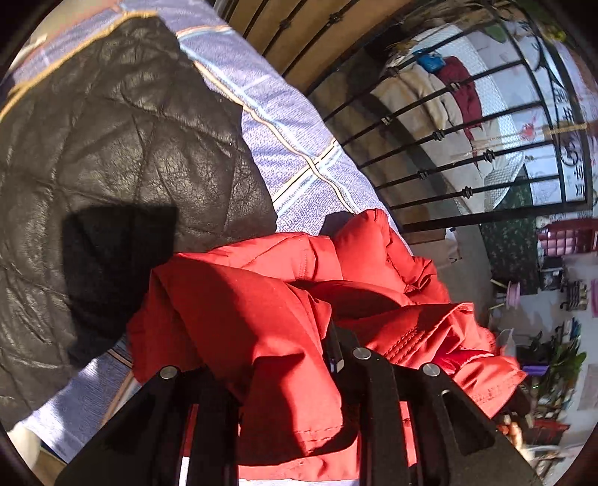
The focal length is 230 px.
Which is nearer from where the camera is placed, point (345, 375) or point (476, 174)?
point (345, 375)

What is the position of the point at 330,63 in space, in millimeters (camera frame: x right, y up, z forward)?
(112, 667, 611)

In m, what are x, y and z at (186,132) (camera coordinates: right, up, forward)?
(-0.089, 0.093, 0.148)

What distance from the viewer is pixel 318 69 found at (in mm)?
652

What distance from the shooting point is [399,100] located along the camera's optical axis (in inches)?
35.97

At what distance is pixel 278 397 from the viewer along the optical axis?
0.188 feet

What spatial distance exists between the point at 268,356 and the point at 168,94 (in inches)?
7.92

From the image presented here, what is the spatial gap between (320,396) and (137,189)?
166 mm

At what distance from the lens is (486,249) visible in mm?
2108

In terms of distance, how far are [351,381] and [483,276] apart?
9.431 feet

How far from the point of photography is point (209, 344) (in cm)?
7.3

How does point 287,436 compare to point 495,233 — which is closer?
point 287,436

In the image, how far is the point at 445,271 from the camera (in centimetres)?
146.4

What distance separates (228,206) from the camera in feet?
0.607

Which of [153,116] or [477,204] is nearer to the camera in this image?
[153,116]

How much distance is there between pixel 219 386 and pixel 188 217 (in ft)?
0.438

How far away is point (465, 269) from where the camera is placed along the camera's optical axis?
5.552 feet

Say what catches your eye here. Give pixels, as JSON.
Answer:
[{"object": "black iron railing", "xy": [458, 164]}, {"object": "black quilted leather coat", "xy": [111, 149]}, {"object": "red padded jacket", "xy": [283, 321]}]
